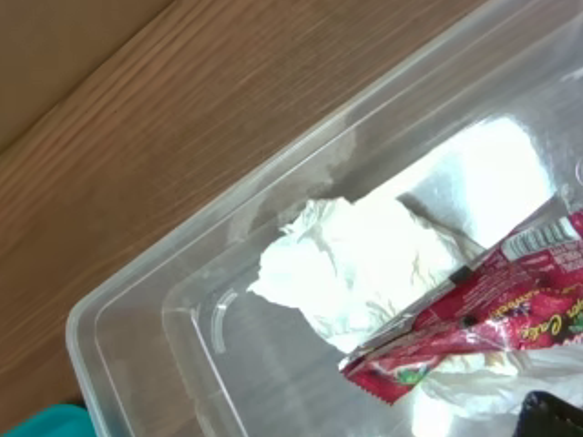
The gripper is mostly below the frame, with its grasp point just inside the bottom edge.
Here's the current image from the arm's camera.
Input: Looking at this frame, how far are the fingertips from the red wrapper?
Output: approximately 205 mm
